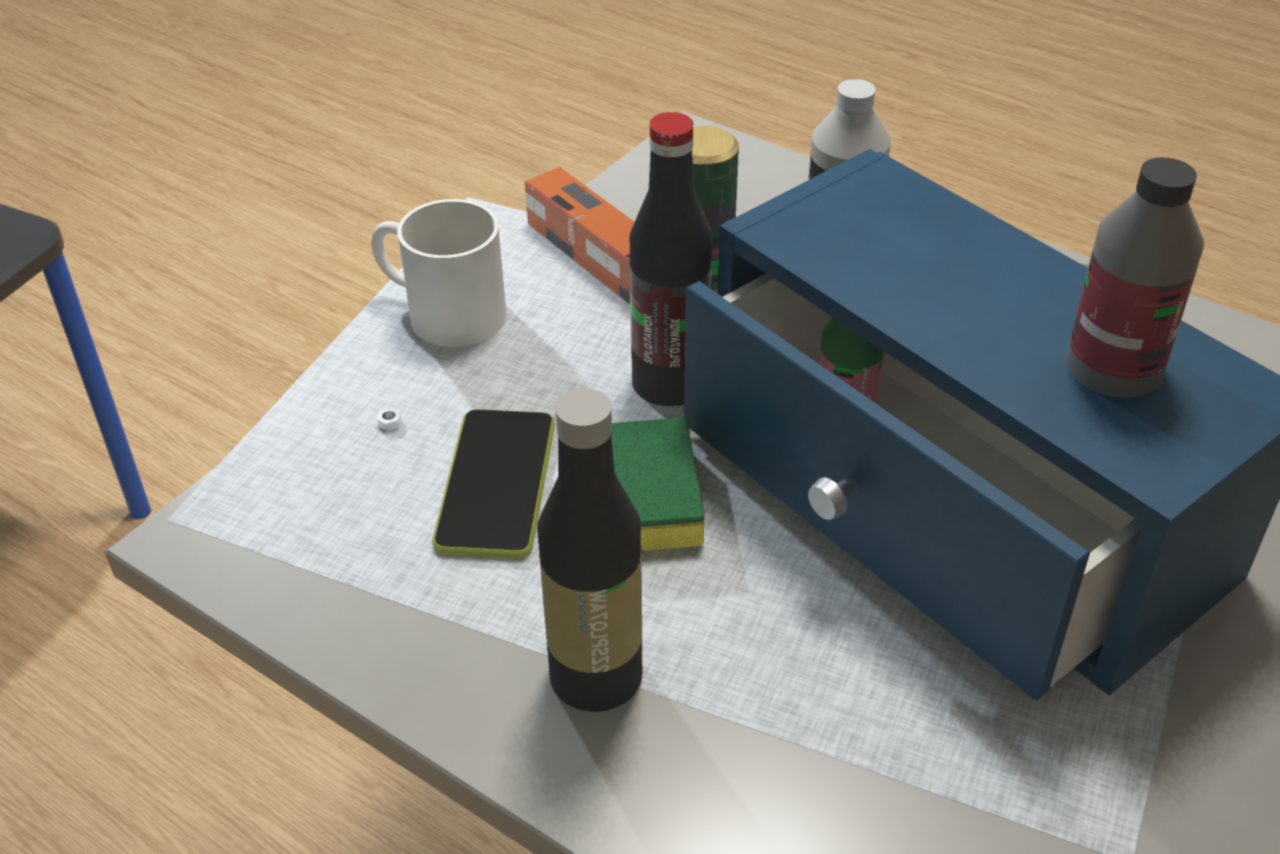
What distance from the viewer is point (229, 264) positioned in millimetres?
2376

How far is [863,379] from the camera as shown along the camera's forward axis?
1.03m

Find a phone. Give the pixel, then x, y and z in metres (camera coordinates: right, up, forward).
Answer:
(495,484), at (-0.104, -0.041, 1.044)

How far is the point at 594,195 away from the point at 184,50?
1952mm

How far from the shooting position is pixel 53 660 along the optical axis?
178.3 cm

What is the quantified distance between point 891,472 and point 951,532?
53mm

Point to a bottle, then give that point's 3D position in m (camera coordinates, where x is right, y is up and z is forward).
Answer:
(590, 563), at (-0.028, -0.077, 0.814)

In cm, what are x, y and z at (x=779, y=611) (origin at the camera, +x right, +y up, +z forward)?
(9.3, -12.3, 96.6)

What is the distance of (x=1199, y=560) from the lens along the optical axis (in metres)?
0.89

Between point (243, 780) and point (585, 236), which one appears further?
point (243, 780)

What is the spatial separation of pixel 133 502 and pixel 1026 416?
4.606 ft

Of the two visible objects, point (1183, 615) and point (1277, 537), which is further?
point (1277, 537)

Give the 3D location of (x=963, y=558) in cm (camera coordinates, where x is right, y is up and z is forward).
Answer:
(19.7, -8.0, 88.4)

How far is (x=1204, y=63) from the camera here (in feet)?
9.28

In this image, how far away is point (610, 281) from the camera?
1.22 m

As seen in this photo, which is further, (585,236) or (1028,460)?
(585,236)

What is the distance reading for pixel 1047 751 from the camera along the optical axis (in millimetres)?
884

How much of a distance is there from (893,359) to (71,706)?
1.14 m

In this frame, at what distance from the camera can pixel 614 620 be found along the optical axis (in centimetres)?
85.3
